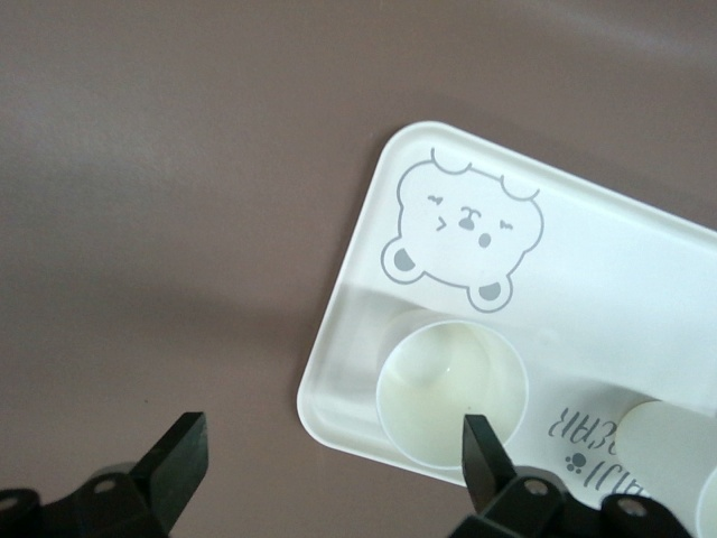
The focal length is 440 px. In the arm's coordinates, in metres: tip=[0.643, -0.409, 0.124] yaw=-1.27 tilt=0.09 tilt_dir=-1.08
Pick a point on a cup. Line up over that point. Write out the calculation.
Cup: pixel (449, 369)
Spot straight below the gripper: (331, 356)
Error right in the image ≈ 0.080 m
Error up in the image ≈ -0.013 m
Image right, in the arm's axes = (cos(yaw), sin(yaw)) = (cos(-1.27), sin(-1.27)) = (0.296, -0.955)
Image up, in the arm's axes = (-sin(yaw), cos(yaw)) = (0.955, 0.296)
Move = error right × image right + error up × image up = 0.080 × (0.296, -0.955) + (-0.013) × (0.955, 0.296) = (0.011, -0.080) m
New position = tip + move = (0.643, -0.409) + (0.011, -0.080) = (0.654, -0.489) m
Distance to move = √(0.011² + (-0.080)²) = 0.081 m
Already lined up (within 0.02 m)? 0.081 ≥ 0.02, so no
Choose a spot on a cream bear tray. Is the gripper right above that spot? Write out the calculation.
Cream bear tray: pixel (590, 279)
Spot straight below the gripper: (331, 356)
Error right in the image ≈ 0.178 m
Error up in the image ≈ 0.045 m
Image right, in the arm's axes = (cos(yaw), sin(yaw)) = (cos(-1.27), sin(-1.27)) = (0.296, -0.955)
Image up, in the arm's axes = (-sin(yaw), cos(yaw)) = (0.955, 0.296)
Move = error right × image right + error up × image up = 0.178 × (0.296, -0.955) + 0.045 × (0.955, 0.296) = (0.096, -0.157) m
New position = tip + move = (0.643, -0.409) + (0.096, -0.157) = (0.739, -0.566) m
Distance to move = √(0.096² + (-0.157)²) = 0.184 m
Lined up (within 0.02 m)? 0.184 ≥ 0.02, so no
